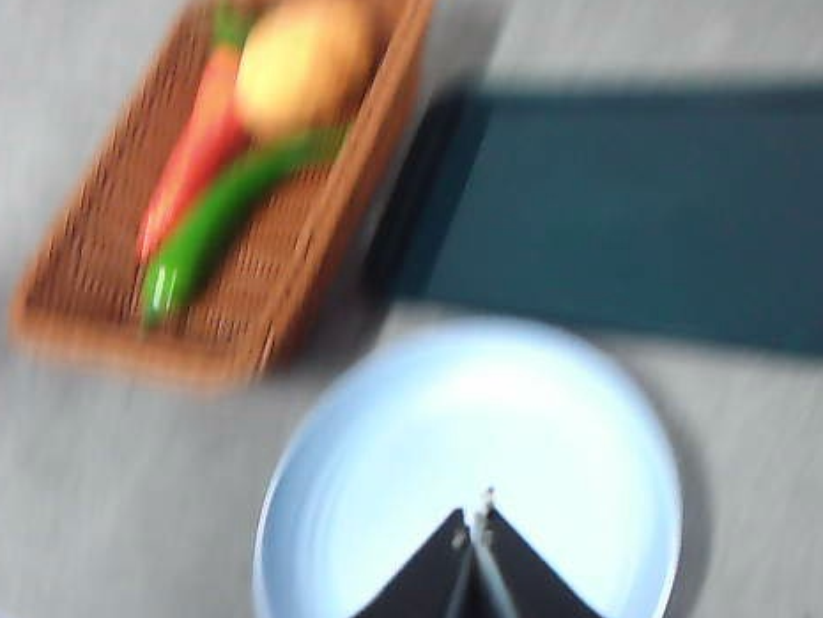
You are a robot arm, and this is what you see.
Operator: how far do I still have to push forward to be even with the pepper @ 190,252
Round it.
Robot: 36 centimetres
Operator: how far do I still have to push forward to be even with the plate @ 505,404
Round it.
Robot: 25 centimetres
Operator: how far do I still have to push forward to be even with the brown wicker basket @ 76,296
Round it.
Robot: 36 centimetres
Operator: hmm, the brown wicker basket @ 76,296... left of my hand or right?
Robot: left
